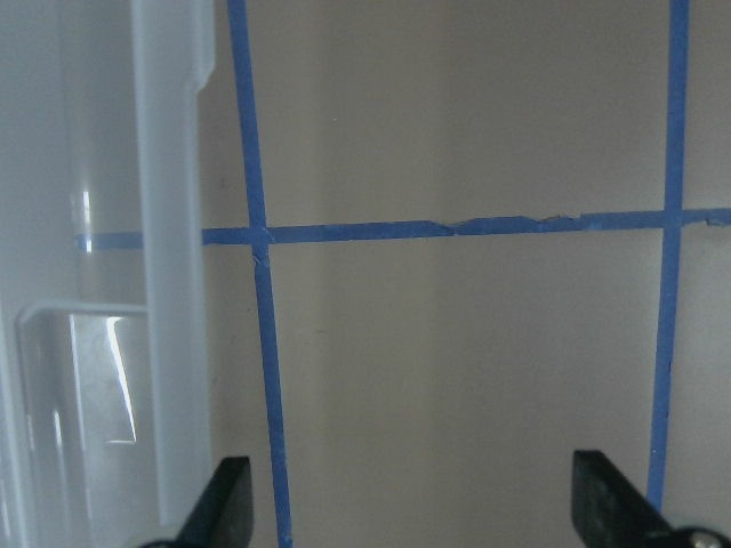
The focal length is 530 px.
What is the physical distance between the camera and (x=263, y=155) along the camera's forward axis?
30.8cm

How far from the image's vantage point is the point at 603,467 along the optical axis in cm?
13.2

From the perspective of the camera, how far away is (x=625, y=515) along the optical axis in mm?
113

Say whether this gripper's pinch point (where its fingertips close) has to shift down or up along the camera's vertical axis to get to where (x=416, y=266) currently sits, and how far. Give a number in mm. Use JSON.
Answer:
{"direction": "up", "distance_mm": 62}

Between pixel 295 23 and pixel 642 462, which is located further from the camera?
pixel 642 462

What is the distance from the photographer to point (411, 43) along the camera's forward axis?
29.1 centimetres

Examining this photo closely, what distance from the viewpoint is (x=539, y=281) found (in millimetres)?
313

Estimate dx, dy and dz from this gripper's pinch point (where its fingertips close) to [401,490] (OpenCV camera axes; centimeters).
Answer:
(1.0, 8.4, 18.7)

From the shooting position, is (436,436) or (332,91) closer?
(332,91)

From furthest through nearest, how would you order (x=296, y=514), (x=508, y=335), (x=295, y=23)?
(x=296, y=514) → (x=508, y=335) → (x=295, y=23)

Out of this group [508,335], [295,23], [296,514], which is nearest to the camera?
[295,23]

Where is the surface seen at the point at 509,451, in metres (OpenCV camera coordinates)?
(0.090, 0.113, 0.337)

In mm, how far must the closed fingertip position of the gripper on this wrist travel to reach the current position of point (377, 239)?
173

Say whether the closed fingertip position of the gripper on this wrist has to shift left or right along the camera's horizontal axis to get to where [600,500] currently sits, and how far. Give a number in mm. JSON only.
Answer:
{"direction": "right", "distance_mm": 44}

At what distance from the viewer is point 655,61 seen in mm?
286

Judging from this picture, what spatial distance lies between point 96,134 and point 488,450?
30.6 cm

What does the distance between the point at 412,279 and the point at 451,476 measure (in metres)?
0.133

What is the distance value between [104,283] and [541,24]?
0.972 ft

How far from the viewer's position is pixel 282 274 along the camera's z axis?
1.056ft

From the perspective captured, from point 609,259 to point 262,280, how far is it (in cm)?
20.5

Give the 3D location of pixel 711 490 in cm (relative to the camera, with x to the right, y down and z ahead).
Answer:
(21.7, 13.7, 33.4)

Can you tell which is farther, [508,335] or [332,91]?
[508,335]

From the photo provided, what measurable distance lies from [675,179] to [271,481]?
1.010 feet

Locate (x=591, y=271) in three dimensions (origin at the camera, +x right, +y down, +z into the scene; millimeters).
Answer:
(130, -2, 310)

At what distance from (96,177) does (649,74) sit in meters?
0.320

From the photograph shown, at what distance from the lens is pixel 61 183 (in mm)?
318

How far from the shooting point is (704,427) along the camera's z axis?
0.326m
